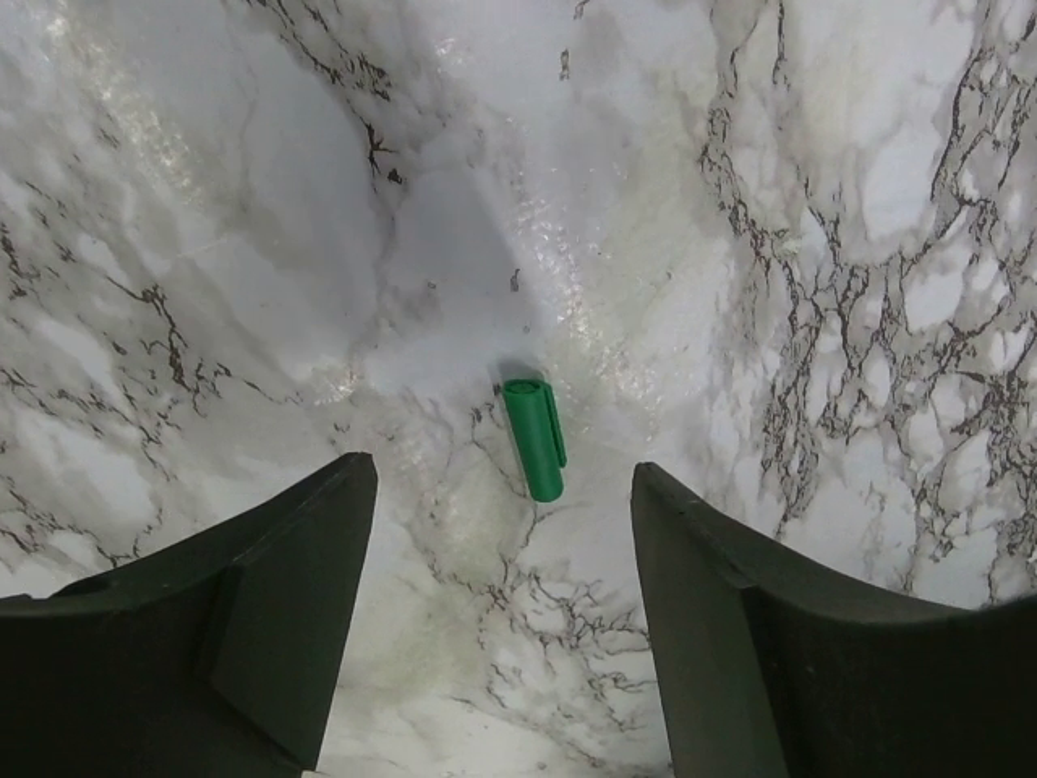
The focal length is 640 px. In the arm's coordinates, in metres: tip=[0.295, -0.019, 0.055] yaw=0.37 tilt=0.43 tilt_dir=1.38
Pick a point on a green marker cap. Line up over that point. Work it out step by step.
Green marker cap: pixel (527, 396)
Going straight down, the gripper lands at: (465, 390)
Offset right in the image ≈ 0.016 m
Offset up in the image ≈ 0.001 m
Image right, in the arm's axes = (cos(yaw), sin(yaw)) = (cos(0.37), sin(0.37)) = (0.932, 0.362)
Image up, in the arm's axes = (-sin(yaw), cos(yaw)) = (-0.362, 0.932)
Move = offset right * image right + offset up * image up = 0.016 * (0.932, 0.362) + 0.001 * (-0.362, 0.932) = (0.015, 0.007) m
Goal = tip + move = (0.295, -0.019) + (0.015, 0.007) = (0.310, -0.012) m
Distance to move = sqrt(0.015^2 + 0.007^2) = 0.017 m
Lined up already (within 0.02 m)? 0.017 < 0.02, so yes
